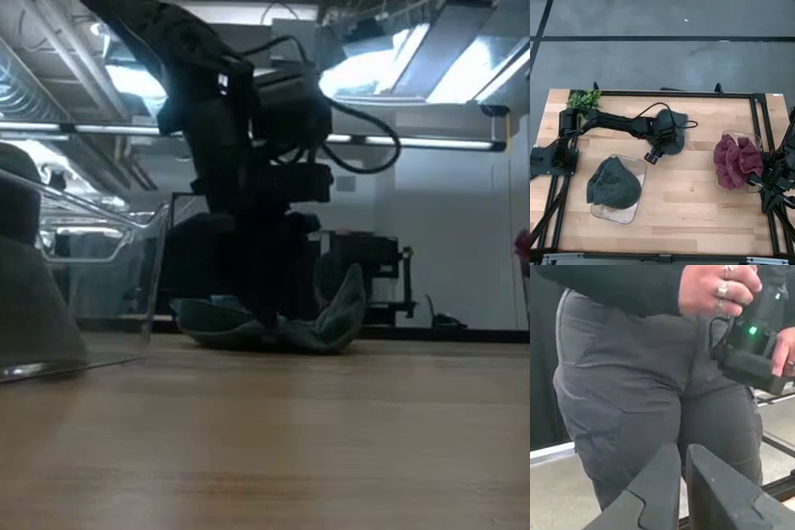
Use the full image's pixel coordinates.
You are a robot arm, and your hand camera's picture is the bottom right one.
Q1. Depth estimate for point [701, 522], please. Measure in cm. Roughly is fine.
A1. I'd say 9 centimetres.

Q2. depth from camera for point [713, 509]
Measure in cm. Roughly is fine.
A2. It's roughly 8 centimetres from the lens.

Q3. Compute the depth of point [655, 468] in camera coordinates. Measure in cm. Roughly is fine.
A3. The camera is 9 centimetres from point [655, 468].

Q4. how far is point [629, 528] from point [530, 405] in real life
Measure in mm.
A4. That's roughly 1565 millimetres.

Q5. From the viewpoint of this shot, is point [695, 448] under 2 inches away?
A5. no

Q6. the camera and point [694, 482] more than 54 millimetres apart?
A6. yes

